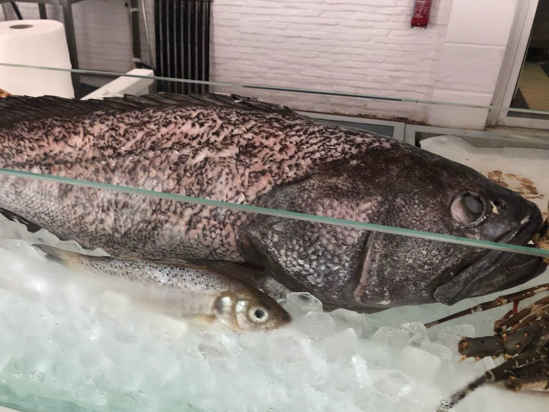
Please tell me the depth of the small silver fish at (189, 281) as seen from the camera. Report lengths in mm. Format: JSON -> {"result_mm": 664}
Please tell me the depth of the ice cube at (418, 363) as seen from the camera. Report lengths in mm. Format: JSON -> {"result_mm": 636}
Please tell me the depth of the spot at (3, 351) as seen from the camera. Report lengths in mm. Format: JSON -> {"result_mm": 752}
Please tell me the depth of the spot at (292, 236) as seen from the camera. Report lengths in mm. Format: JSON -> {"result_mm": 641}
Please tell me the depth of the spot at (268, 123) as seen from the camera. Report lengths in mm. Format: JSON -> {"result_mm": 737}
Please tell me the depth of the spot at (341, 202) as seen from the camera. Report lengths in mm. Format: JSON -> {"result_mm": 662}
